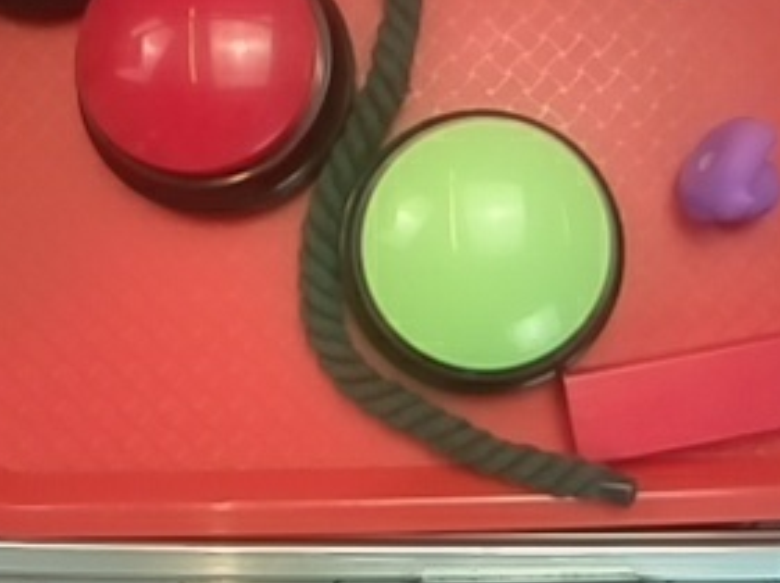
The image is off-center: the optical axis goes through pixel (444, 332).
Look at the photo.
Can you work out the 3D position of the purple toy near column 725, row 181 relative to the camera? Please use x right, y down, z forward and give the numbers in cm.
Answer:
(8.3, -4.4, 26.7)
